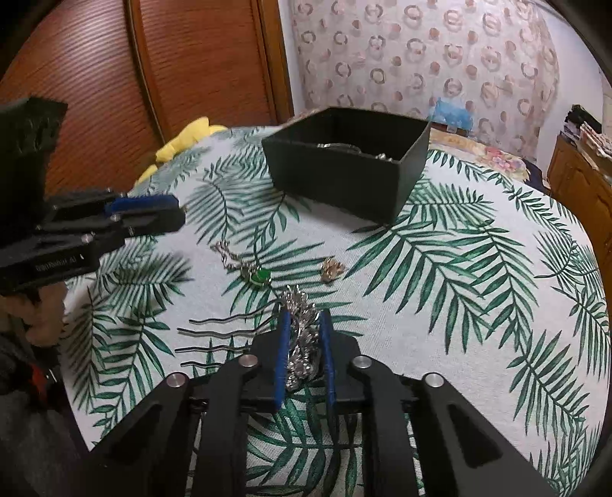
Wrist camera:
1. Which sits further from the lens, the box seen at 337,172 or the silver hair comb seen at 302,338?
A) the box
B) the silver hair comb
A
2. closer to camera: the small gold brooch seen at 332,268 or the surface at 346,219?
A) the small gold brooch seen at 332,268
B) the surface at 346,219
A
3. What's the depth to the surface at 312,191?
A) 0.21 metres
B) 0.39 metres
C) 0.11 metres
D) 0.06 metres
A
